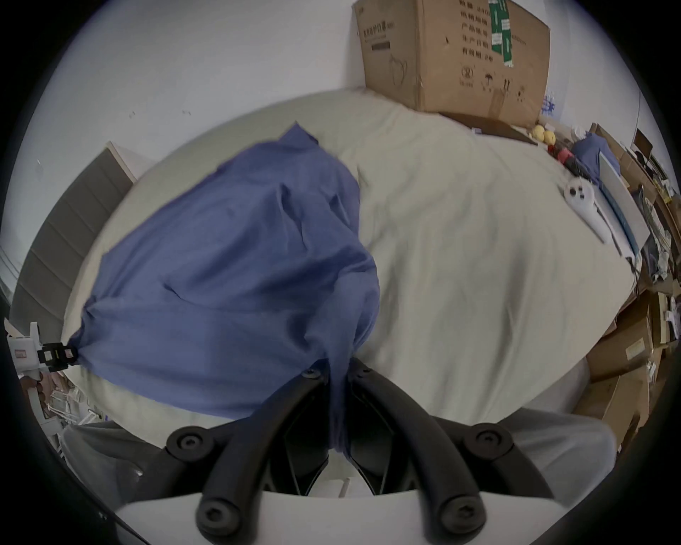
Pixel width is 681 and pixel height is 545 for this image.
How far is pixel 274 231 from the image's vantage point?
193 mm

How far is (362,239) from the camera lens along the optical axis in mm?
187

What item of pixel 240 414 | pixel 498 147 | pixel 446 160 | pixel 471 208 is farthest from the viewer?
pixel 498 147

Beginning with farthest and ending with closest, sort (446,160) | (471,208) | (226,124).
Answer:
(226,124), (446,160), (471,208)

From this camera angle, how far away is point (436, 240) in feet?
0.576

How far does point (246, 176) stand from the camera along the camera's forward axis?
0.822 feet

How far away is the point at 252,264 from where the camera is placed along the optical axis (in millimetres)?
180

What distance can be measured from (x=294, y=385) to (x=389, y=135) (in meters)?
0.394

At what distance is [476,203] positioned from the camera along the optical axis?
19.7cm

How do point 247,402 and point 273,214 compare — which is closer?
point 247,402

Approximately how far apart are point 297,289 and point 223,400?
0.370 feet

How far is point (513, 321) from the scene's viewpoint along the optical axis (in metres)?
0.124

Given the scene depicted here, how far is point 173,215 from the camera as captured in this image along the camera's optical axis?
0.248 m

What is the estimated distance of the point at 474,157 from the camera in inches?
9.93

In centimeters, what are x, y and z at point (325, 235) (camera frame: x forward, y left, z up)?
(17.5, 1.4, 3.3)

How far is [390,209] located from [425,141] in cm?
20.8

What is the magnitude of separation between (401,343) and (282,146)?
33.2cm

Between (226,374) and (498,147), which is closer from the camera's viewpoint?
(226,374)

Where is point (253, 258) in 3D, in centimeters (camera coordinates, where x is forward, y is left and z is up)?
(18.4, 8.5, 1.5)

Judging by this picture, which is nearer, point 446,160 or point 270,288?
point 270,288

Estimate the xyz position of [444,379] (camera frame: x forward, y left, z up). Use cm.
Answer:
(11.5, -7.2, -7.4)

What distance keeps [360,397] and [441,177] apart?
0.266 meters

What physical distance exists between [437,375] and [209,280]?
0.719 feet
